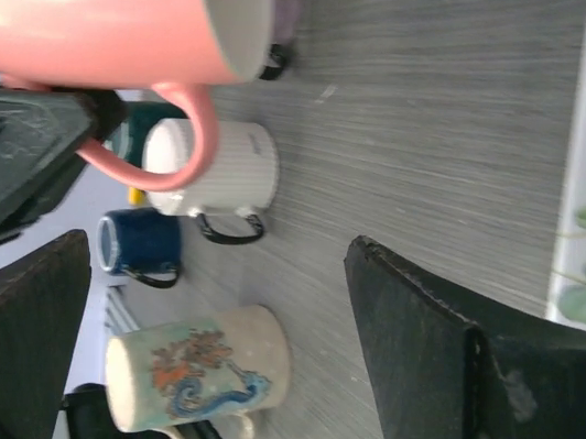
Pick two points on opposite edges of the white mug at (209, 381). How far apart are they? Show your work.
Physical span ≈ 15.3 cm
Edges: (110, 404), (290, 364)
Span in pixels = √((290 − 110)² + (404 − 364)²) = 184 px
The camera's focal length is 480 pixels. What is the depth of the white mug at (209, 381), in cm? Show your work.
Distance from the camera = focal length × physical span / span in pixels = 480 × 15.3 / 184 = 39.9 cm
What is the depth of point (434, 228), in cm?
28.8
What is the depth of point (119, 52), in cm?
13.5
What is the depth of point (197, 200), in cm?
40.2
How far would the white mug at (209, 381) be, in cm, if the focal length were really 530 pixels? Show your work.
Distance from the camera = focal length × physical span / span in pixels = 530 × 15.3 / 184 = 44.1 cm
